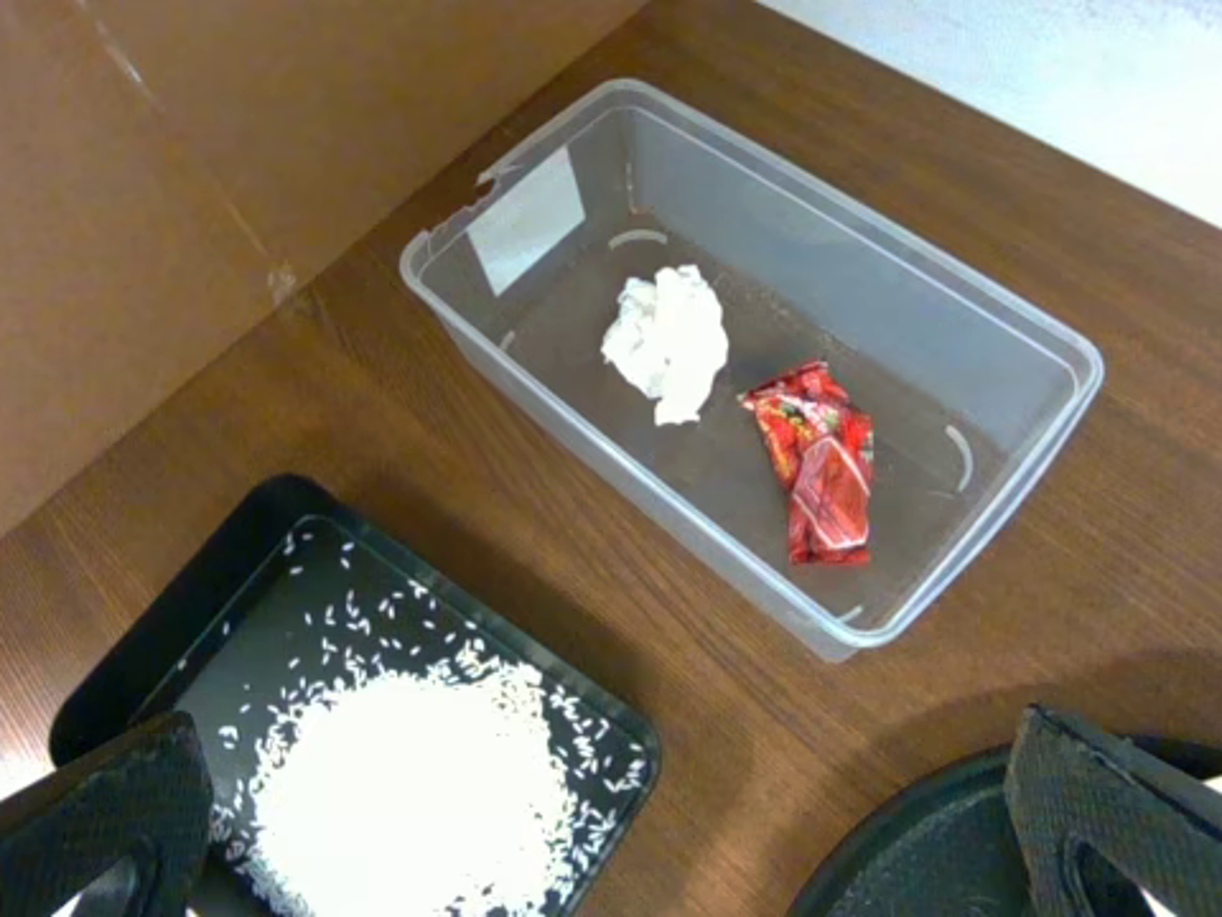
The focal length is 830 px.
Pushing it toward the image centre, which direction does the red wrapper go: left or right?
left
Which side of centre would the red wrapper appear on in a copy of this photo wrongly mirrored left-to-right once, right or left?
left
